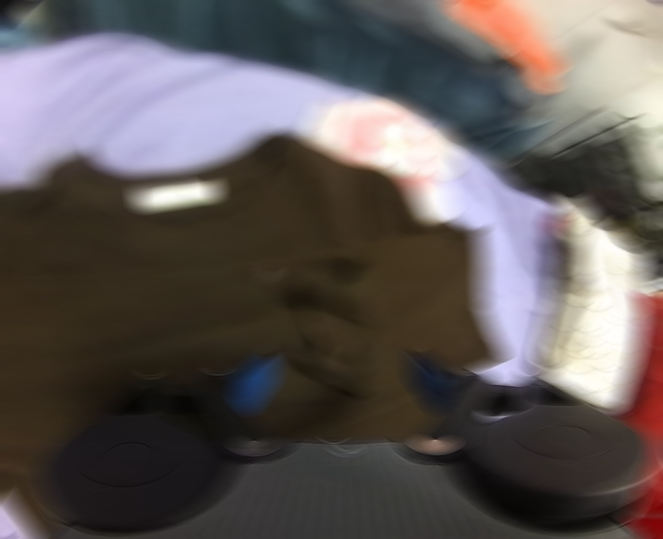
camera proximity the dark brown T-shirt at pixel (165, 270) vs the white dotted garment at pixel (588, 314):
dark brown T-shirt
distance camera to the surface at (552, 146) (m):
1.029
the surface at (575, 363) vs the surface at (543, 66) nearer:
surface at (575, 363)
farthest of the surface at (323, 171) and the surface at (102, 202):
surface at (323, 171)
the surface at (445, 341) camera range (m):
0.243
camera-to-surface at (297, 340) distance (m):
0.194
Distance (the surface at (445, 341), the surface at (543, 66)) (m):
0.615
